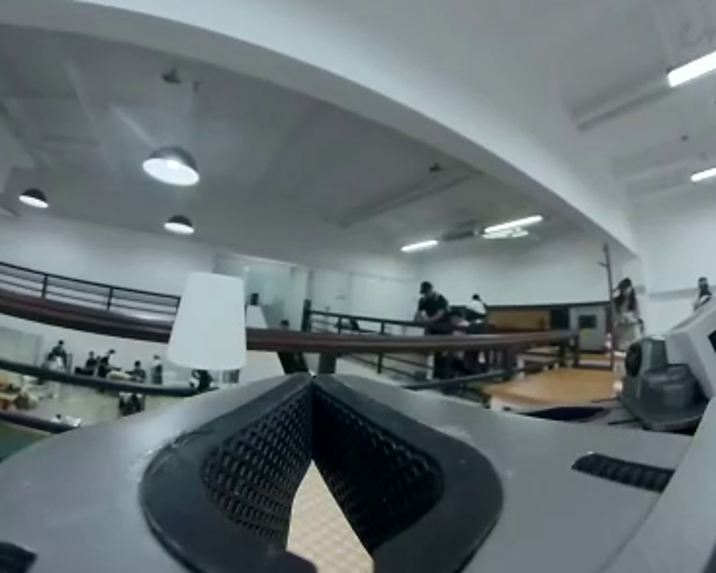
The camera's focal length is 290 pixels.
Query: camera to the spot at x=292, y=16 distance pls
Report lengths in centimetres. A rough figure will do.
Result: Maybe 101 centimetres.
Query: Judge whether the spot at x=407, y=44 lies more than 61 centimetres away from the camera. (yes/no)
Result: Yes.
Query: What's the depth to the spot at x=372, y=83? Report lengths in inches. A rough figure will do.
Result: Maybe 48 inches.
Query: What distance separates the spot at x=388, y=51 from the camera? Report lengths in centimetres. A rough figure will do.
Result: The depth is 131 centimetres.
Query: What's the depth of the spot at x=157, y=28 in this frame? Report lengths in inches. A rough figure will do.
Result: Looks like 29 inches.
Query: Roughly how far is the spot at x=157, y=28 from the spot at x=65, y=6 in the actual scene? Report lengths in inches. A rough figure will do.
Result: That's roughly 17 inches.
